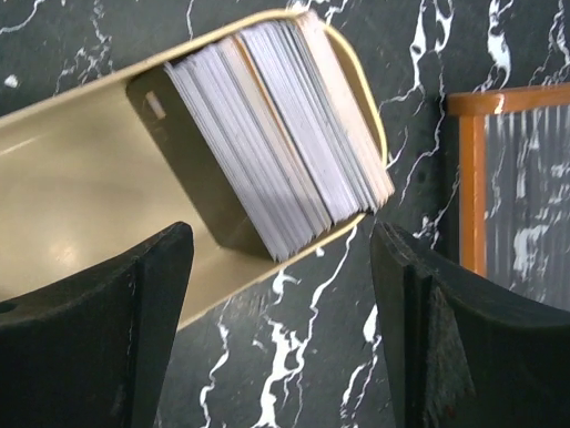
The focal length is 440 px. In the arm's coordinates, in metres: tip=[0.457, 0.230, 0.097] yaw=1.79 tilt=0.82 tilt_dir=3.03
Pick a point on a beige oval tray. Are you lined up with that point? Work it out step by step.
Beige oval tray: pixel (71, 179)
Going straight down, the gripper lands at: (264, 217)
Offset right in the picture ≈ -0.072 m
Offset up in the picture ≈ 0.012 m
Picture right, in the arm's axes = (cos(yaw), sin(yaw)) = (cos(1.79), sin(1.79)) = (-0.217, 0.976)
Picture up, in the arm's axes = (-sin(yaw), cos(yaw)) = (-0.976, -0.217)
Move = offset right × picture right + offset up × picture up = -0.072 × (-0.217, 0.976) + 0.012 × (-0.976, -0.217) = (0.004, -0.073) m
Goal = tip + move = (0.457, 0.230) + (0.004, -0.073) = (0.461, 0.157) m
Distance to move = √(0.004² + (-0.073)²) = 0.073 m
Lined up (within 0.02 m)? 0.073 ≥ 0.02, so no
